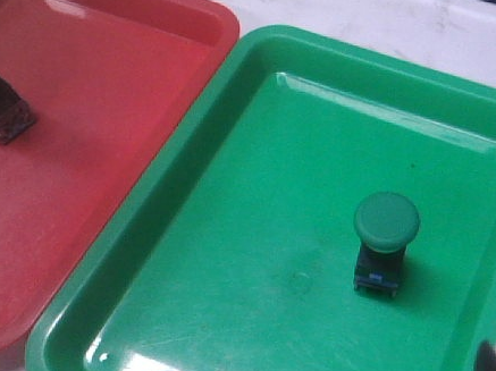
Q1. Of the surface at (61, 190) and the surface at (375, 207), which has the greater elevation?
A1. surface at (375, 207)

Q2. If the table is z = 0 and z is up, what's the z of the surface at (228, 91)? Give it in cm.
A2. 2

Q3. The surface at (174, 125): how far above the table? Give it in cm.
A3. 3

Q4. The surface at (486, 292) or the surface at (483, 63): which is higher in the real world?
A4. surface at (486, 292)

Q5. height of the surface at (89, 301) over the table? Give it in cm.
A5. 2

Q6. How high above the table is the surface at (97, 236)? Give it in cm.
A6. 3

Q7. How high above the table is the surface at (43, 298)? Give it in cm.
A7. 3

